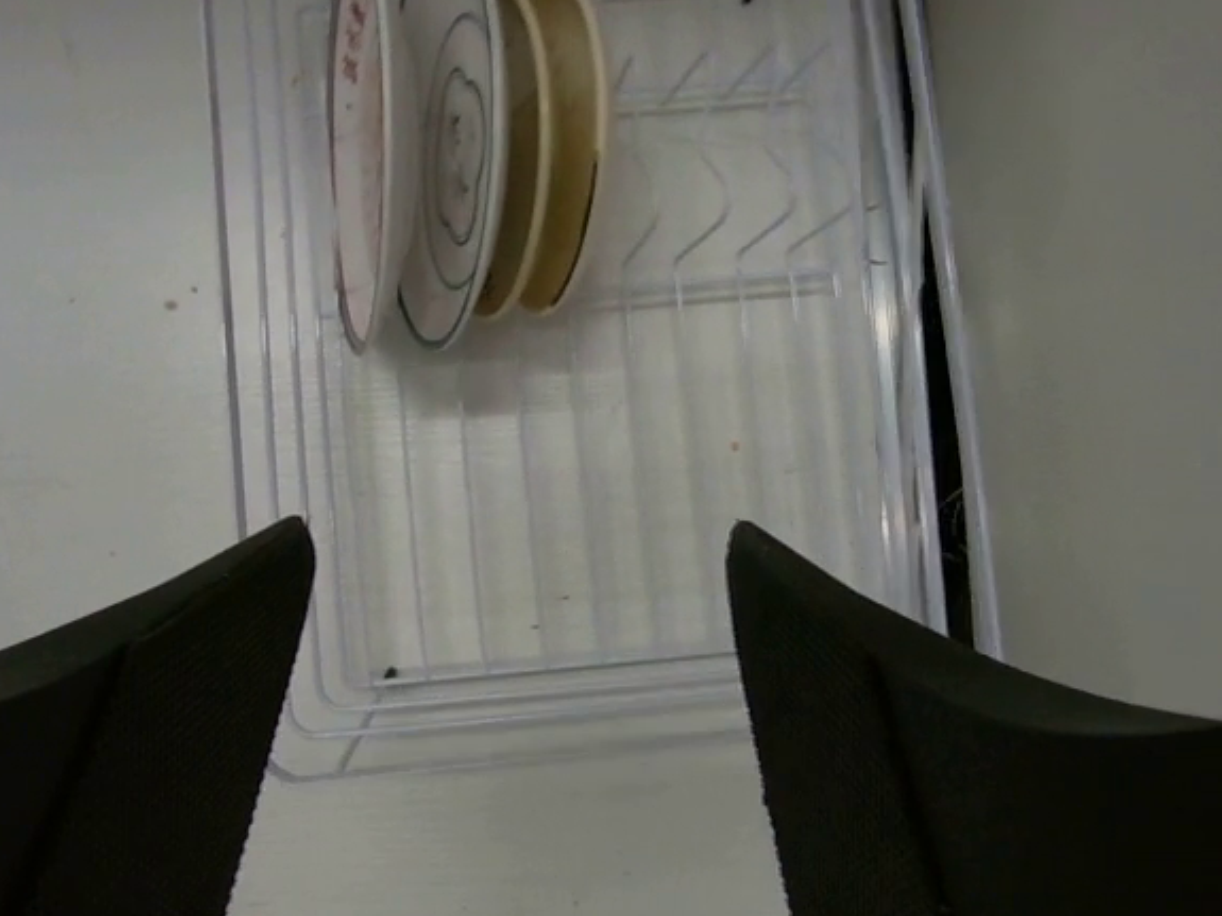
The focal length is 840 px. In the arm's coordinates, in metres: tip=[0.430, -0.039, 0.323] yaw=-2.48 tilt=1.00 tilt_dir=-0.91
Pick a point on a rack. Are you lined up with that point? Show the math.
Rack: pixel (523, 496)
Going straight down, the gripper lands at: (546, 537)
Error right in the picture: about -0.012 m
Error up in the picture: about 0.022 m
Picture right, in the arm's axes = (cos(yaw), sin(yaw)) = (cos(-2.48), sin(-2.48)) = (-0.789, -0.614)
Picture up, in the arm's axes = (-sin(yaw), cos(yaw)) = (0.614, -0.789)
Move = error right * picture right + error up * picture up = -0.012 * (-0.789, -0.614) + 0.022 * (0.614, -0.789) = (0.023, -0.010) m
Goal = tip + move = (0.430, -0.039) + (0.023, -0.010) = (0.453, -0.049) m
Distance to move = sqrt(0.023^2 + (-0.010)^2) = 0.025 m
Lined up (within 0.02 m)? 0.025 >= 0.02, so no
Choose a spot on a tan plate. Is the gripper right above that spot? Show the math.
Tan plate: pixel (566, 18)
Going straight down, the gripper lands at: (546, 537)
Error right in the picture: about 0.008 m
Error up in the picture: about 0.208 m
Picture right, in the arm's axes = (cos(yaw), sin(yaw)) = (cos(-2.48), sin(-2.48)) = (-0.789, -0.614)
Picture up, in the arm's axes = (-sin(yaw), cos(yaw)) = (0.614, -0.789)
Move = error right * picture right + error up * picture up = 0.008 * (-0.789, -0.614) + 0.208 * (0.614, -0.789) = (0.121, -0.169) m
Goal = tip + move = (0.430, -0.039) + (0.121, -0.169) = (0.551, -0.208) m
Distance to move = sqrt(0.121^2 + (-0.169)^2) = 0.208 m
Lined up (within 0.02 m)? 0.208 >= 0.02, so no
